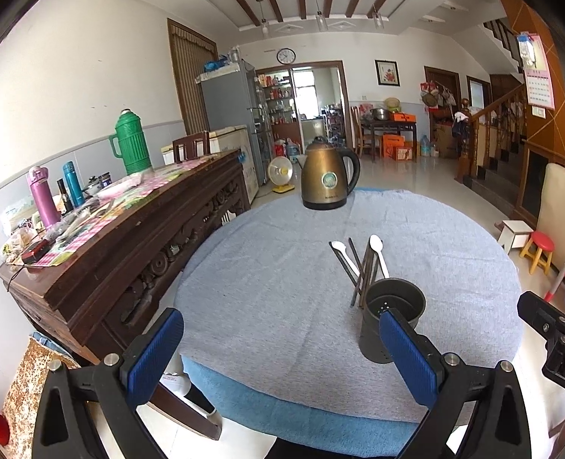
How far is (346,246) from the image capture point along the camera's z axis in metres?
0.54

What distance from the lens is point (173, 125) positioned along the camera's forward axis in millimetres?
2049

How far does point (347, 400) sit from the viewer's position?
223mm

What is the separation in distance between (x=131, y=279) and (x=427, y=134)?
540.7 cm

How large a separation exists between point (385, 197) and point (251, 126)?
245.4 cm

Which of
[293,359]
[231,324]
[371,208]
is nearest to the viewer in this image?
[293,359]

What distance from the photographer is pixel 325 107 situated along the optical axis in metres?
4.34

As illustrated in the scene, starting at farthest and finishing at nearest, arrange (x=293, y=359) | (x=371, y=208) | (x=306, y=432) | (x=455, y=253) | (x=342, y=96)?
(x=342, y=96) → (x=371, y=208) → (x=455, y=253) → (x=293, y=359) → (x=306, y=432)

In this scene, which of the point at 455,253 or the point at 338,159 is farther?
the point at 338,159

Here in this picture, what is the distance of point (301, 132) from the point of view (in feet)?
14.67

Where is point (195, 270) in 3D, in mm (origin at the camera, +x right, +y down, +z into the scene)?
(-219, 100, 544)

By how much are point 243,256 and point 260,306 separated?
18.4 cm

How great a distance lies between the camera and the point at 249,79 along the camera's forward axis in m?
2.61

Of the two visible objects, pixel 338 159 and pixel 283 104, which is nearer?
pixel 338 159

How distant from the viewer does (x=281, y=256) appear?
1.782ft

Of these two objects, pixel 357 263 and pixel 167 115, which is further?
pixel 167 115

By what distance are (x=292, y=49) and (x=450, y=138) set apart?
361.8cm

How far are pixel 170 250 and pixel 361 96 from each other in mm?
4704

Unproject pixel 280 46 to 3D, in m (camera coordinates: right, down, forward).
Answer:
(-0.022, -3.688, 3.545)

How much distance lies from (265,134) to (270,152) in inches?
13.71

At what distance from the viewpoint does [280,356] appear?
1.003ft

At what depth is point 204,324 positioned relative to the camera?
382mm

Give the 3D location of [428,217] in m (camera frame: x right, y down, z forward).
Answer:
(0.443, -0.042, 0.602)
